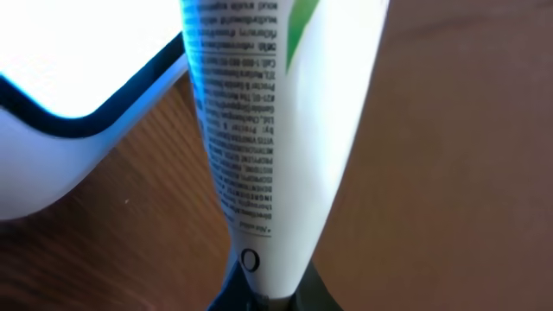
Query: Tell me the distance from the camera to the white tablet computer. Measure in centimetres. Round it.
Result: The camera is 8 cm from the white tablet computer.
